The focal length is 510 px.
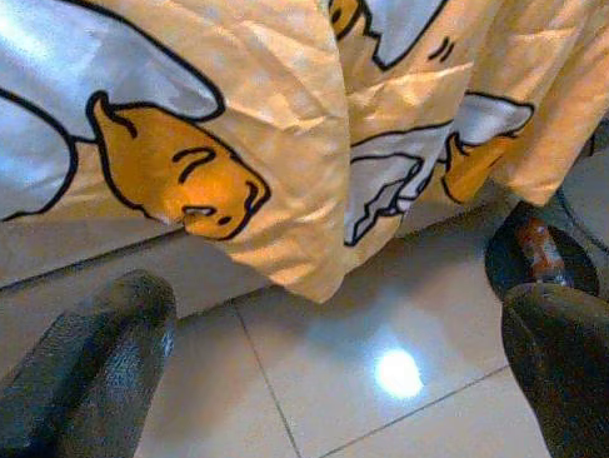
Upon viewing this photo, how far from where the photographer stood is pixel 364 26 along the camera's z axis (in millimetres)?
378

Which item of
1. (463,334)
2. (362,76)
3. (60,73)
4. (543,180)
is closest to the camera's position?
(60,73)

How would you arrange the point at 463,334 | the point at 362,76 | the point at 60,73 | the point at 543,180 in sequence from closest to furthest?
the point at 60,73 < the point at 362,76 < the point at 543,180 < the point at 463,334

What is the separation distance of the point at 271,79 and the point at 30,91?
5.61 inches

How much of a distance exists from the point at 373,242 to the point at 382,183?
0.09 meters

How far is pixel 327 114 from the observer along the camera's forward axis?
347 millimetres

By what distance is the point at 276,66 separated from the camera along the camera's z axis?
1.050ft

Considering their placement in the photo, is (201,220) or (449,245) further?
(449,245)

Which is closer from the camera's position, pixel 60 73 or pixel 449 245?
pixel 60 73

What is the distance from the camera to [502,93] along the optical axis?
19.69 inches

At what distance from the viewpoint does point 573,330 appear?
0.255 ft

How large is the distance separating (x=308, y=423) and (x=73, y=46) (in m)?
0.59

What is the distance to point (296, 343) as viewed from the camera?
76.7cm

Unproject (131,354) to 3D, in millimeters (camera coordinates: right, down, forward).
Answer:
(-27, 19, 78)

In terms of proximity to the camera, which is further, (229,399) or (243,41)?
(229,399)

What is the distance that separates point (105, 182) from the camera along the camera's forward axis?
0.37 m

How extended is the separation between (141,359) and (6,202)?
12.62 inches

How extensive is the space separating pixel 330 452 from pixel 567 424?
0.68 metres

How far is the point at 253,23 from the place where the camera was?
30.3cm

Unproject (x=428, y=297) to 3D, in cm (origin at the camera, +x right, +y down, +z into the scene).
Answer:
(20.1, 11.2, 82.6)

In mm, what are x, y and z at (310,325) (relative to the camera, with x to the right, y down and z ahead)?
(9, 151, 783)

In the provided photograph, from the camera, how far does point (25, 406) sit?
0.06m
